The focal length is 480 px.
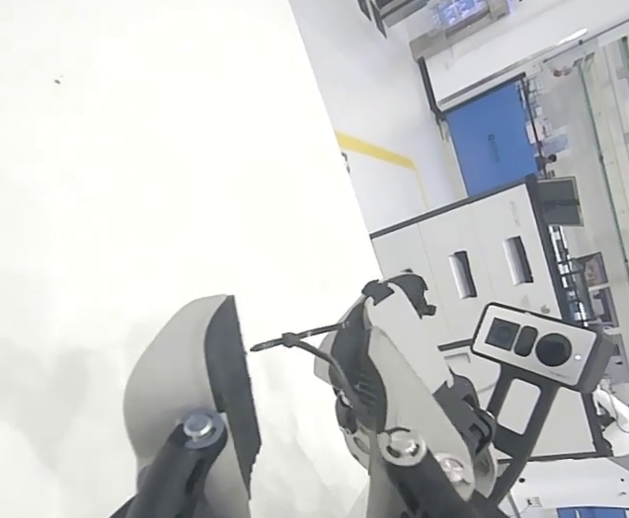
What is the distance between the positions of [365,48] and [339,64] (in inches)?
23.54

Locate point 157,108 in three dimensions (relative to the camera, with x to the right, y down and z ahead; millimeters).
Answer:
(-112, -106, 338)

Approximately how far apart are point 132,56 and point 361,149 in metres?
2.240

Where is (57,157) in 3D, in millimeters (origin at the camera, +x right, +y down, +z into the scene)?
(-138, -54, 249)

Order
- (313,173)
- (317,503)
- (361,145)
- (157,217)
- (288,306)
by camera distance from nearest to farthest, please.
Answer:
(157,217) → (317,503) → (288,306) → (313,173) → (361,145)

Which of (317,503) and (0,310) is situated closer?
(0,310)

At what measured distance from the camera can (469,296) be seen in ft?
3.638

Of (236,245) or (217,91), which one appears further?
(217,91)

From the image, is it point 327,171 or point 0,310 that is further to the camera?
point 327,171

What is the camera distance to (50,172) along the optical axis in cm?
24.2

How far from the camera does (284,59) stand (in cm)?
57.6

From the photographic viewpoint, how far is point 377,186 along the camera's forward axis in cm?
258.1

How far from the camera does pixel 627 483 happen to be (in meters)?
1.988

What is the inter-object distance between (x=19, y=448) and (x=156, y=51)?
0.958 ft

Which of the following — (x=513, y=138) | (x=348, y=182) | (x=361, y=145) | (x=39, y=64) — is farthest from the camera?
(x=513, y=138)

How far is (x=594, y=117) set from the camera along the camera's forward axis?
167.24 inches

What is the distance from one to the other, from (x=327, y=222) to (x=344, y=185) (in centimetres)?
10.3

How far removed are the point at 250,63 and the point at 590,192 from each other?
4.659 metres

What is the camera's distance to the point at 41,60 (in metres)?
0.261

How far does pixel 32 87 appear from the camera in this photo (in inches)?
9.81

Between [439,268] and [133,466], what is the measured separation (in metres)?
1.002

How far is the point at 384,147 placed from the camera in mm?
2838

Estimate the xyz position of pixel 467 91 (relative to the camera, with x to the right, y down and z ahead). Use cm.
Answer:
(119.5, -128.6, 380.6)
